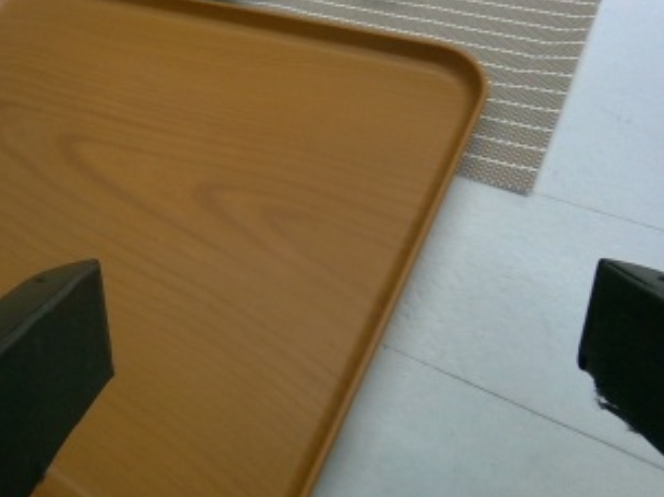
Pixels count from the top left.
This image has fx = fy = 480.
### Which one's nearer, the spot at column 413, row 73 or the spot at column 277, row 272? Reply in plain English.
In the comparison between the spot at column 413, row 73 and the spot at column 277, row 272, the closer to the camera is the spot at column 277, row 272.

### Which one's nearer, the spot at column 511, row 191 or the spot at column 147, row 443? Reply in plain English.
In the comparison between the spot at column 511, row 191 and the spot at column 147, row 443, the closer to the camera is the spot at column 147, row 443.

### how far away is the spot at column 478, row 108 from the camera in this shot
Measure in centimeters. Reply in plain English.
The depth of the spot at column 478, row 108 is 22.5cm.

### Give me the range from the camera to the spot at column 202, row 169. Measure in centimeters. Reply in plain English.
From the look of it, the spot at column 202, row 169 is 24.1cm from the camera.

